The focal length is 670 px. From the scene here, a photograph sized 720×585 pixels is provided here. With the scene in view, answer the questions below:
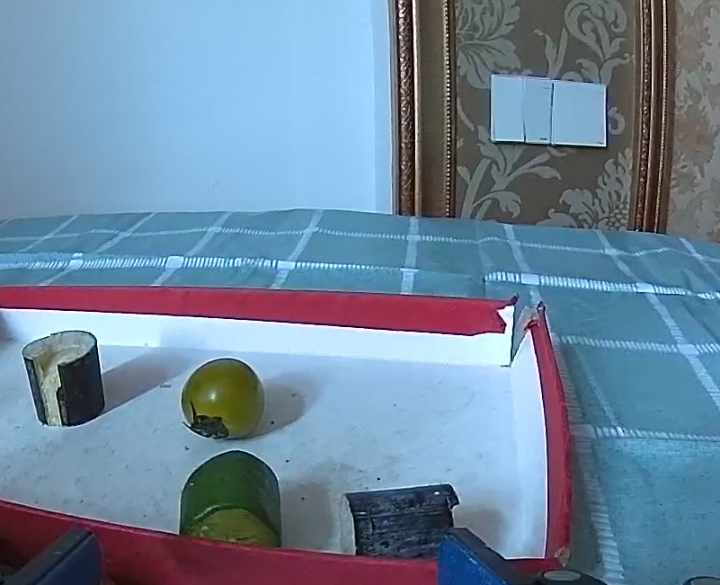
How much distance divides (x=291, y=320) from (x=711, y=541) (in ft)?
0.741

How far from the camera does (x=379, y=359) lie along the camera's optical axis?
1.113ft

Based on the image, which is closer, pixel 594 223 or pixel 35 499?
pixel 35 499

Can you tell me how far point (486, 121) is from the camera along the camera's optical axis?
2.768 ft

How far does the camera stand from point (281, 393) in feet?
1.012

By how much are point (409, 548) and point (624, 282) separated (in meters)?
0.366

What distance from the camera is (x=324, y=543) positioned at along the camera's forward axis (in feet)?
0.704

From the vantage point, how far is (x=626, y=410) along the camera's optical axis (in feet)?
0.998

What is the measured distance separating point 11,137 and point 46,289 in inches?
23.66

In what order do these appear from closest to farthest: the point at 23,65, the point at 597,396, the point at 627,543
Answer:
the point at 627,543
the point at 597,396
the point at 23,65

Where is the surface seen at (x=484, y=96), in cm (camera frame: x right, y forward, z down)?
(16.4, 83.4, -25.3)

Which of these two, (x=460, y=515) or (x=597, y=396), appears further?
(x=597, y=396)

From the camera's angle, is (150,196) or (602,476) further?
(150,196)

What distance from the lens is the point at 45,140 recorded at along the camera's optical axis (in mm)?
844

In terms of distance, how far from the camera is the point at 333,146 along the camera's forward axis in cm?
91.2

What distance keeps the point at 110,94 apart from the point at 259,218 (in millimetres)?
377

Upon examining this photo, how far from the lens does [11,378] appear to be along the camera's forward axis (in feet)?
1.047

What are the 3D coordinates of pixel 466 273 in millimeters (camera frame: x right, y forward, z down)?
(77, 485, -15)

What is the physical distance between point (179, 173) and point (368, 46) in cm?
31.2

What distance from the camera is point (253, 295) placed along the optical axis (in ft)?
1.139

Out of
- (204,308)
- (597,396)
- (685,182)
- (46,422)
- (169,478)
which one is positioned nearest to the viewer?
(169,478)

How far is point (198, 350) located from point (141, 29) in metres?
0.643

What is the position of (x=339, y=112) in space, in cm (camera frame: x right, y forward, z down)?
(-2.4, 89.8, -24.6)
